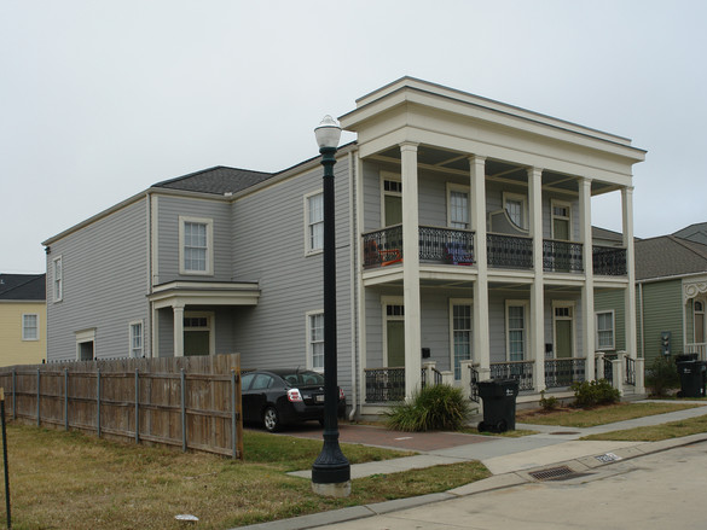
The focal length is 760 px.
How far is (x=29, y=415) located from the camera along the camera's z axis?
20739mm

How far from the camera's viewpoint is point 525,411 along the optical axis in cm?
1909

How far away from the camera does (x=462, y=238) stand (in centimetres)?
1911

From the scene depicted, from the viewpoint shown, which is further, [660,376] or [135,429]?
[660,376]

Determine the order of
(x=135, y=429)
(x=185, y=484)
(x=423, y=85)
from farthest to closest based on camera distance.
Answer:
(x=423, y=85) → (x=135, y=429) → (x=185, y=484)

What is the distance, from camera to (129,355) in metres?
24.7

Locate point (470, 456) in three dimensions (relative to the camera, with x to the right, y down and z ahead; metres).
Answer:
(1.86, 3.04, 12.09)

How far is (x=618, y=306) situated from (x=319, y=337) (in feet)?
51.3

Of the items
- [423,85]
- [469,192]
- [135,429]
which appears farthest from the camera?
[469,192]

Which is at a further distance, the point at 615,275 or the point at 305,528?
the point at 615,275

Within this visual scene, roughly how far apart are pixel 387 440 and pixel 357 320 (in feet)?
15.1

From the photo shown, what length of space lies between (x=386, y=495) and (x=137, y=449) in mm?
6470

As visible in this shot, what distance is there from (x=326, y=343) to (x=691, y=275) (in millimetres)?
22300

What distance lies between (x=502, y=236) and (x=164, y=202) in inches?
405

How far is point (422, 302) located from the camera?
20.2 meters

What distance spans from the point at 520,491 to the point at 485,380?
23.5 feet

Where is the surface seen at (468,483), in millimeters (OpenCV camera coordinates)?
(1511, 2877, 10039)

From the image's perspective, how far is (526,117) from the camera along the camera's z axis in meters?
19.8

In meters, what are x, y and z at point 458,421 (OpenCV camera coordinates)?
(2.20, 3.29, 15.97)

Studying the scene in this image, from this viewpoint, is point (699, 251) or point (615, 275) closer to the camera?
point (615, 275)

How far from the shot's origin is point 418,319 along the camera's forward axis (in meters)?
17.2

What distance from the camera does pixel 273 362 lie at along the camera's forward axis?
72.8 feet

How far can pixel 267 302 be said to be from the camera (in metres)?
22.5
